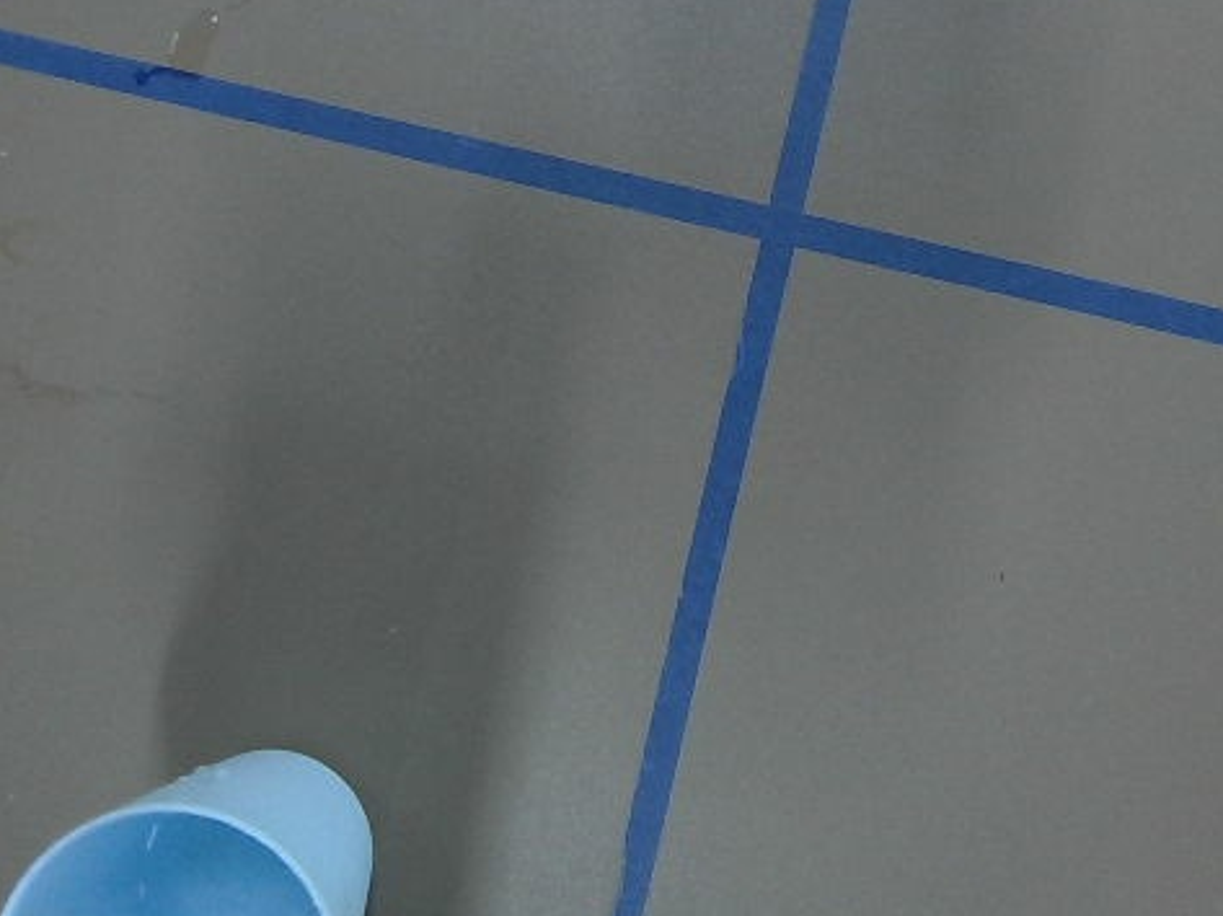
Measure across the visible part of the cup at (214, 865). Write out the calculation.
Physical size ≈ 8.5 cm
Opposite edges: (32, 865), (371, 865)
Apparent size = 371 - 32 = 339 px
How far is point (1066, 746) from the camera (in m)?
0.347
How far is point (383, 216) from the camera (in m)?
0.355
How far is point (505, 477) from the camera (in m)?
0.350
